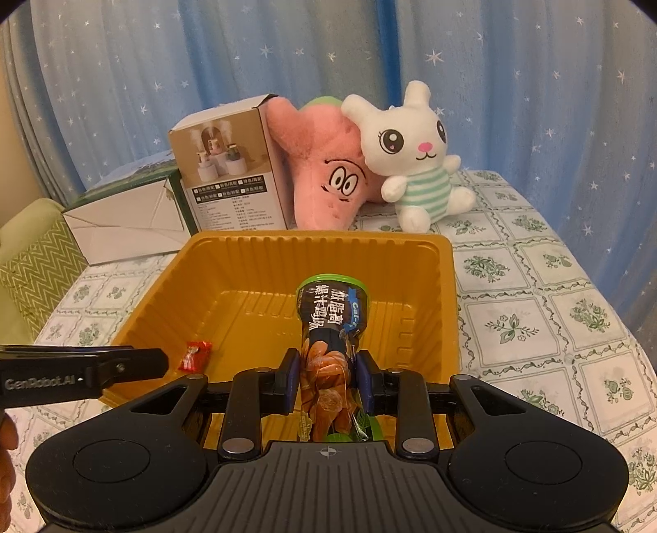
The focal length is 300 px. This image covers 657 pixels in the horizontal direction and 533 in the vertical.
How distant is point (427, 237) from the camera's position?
249 mm

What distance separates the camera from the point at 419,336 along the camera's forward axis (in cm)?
24.2

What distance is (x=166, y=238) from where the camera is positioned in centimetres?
41.0

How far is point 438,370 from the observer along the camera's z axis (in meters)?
0.171

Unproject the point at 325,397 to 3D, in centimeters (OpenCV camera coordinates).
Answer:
(-0.1, 4.7, 12.0)

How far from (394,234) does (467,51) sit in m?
0.391

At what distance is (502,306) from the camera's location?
26.5cm

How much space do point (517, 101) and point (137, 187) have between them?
2.185ft

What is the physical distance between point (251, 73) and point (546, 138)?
2.037 feet

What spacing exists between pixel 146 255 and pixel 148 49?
0.548 m

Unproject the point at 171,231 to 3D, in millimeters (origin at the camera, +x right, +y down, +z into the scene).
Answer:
(-229, -76, 402)

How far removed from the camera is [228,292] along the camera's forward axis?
0.333 metres

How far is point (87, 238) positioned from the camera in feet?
1.355

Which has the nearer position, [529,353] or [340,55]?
[529,353]

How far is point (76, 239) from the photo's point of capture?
16.25 inches

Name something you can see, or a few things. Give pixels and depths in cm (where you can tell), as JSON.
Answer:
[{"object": "orange plastic tray", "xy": [255, 254], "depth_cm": 30.2}, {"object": "green cushion", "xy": [29, 254]}, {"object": "small red wrapped candy", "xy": [194, 354], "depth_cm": 25.2}]

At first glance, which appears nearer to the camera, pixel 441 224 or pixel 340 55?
pixel 441 224

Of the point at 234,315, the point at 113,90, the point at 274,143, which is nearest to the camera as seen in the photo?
the point at 234,315
